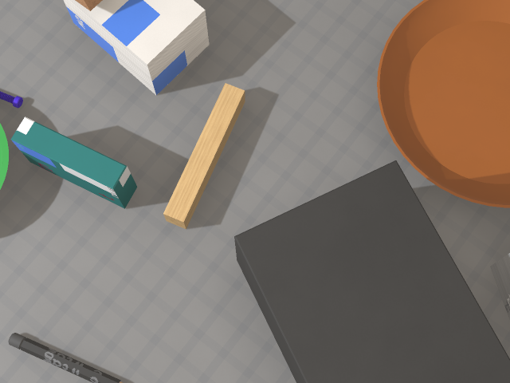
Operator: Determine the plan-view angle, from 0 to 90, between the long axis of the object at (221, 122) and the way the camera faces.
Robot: 23 degrees
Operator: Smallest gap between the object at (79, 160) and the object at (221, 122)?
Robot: 2.7 cm
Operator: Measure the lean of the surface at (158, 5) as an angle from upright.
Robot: 90 degrees
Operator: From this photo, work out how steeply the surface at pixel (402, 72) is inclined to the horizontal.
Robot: 35 degrees
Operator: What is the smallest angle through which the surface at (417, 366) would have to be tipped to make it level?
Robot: 0 degrees
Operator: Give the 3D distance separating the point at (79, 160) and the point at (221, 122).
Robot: 9.6 cm
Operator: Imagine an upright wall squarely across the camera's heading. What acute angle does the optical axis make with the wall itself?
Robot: 17 degrees
